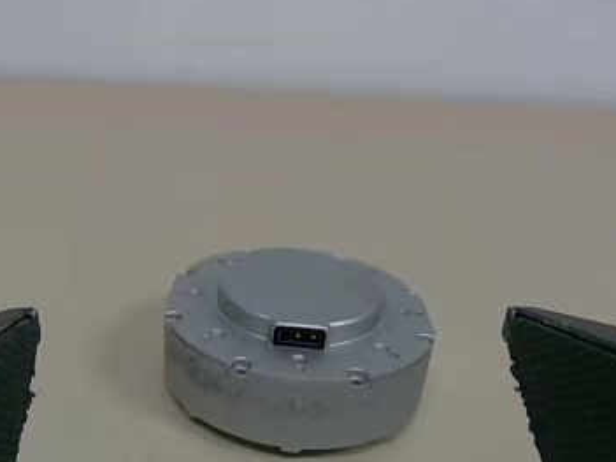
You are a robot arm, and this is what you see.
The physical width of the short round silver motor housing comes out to 8.1 centimeters.
